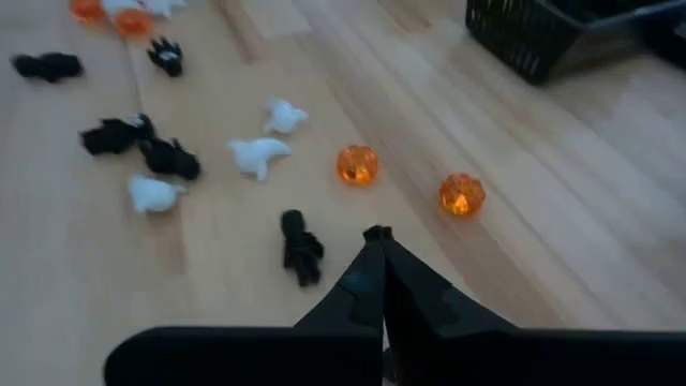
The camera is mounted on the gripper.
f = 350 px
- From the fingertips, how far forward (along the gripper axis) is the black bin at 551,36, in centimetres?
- Roughly 14.5 centimetres
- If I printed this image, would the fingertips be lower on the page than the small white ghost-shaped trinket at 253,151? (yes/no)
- Yes
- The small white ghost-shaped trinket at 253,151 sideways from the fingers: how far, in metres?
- 0.060 metres to the left
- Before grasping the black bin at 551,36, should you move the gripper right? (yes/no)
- Yes
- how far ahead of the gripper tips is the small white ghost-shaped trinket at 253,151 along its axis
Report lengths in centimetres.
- Roughly 8.5 centimetres
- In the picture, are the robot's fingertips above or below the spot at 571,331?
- Above
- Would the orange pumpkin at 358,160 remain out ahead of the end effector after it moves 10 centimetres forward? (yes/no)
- No
